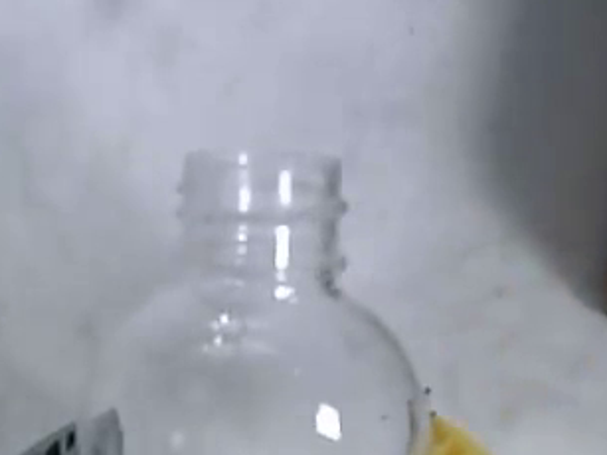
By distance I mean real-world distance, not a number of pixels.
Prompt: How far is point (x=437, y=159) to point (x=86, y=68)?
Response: 6.9 centimetres

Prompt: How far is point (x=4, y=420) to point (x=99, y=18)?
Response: 7.7 centimetres

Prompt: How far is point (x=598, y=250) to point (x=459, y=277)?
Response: 2.8 centimetres

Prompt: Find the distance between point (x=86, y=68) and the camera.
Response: 16.8 centimetres

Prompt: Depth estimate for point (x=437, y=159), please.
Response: 17.5 centimetres

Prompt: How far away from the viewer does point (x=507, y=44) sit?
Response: 18.3 centimetres

